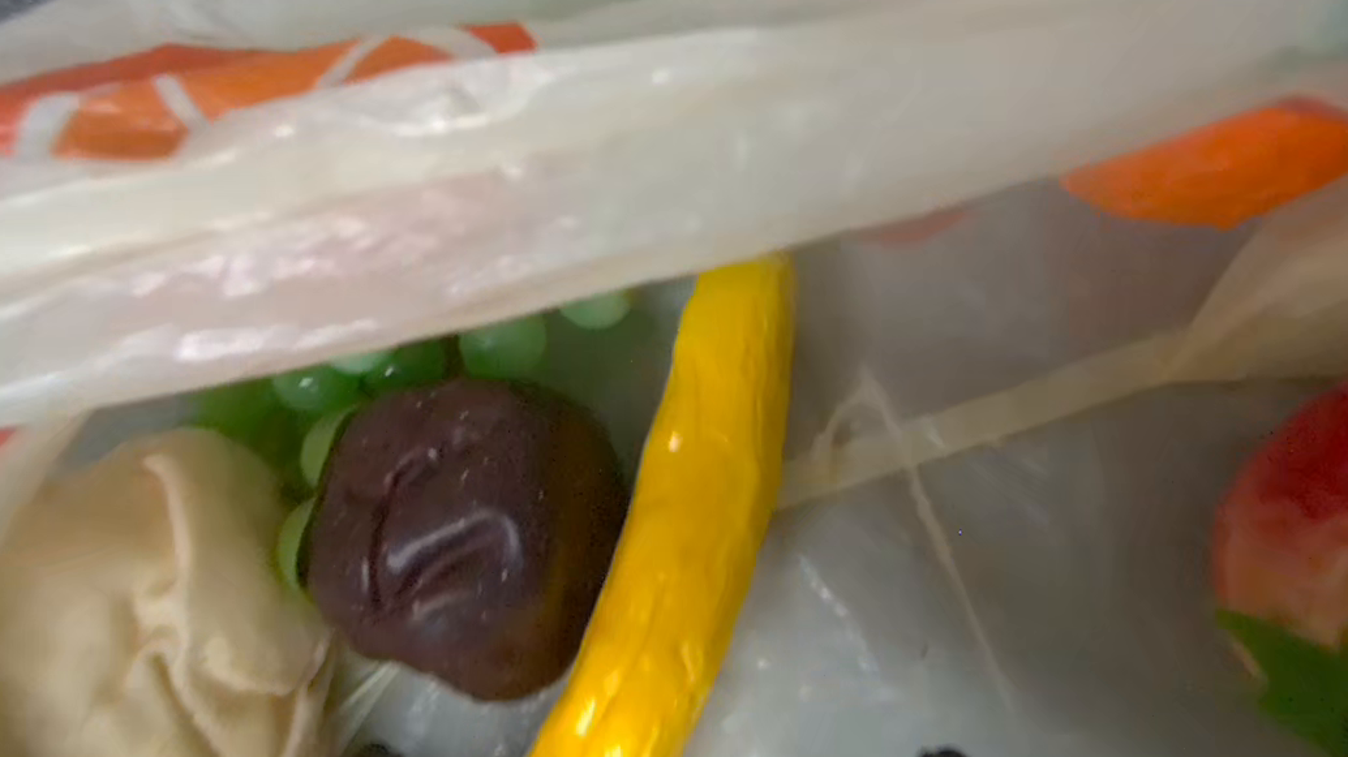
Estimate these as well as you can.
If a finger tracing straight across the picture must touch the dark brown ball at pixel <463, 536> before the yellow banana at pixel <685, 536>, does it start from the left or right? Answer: Left
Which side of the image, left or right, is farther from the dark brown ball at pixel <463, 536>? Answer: Right
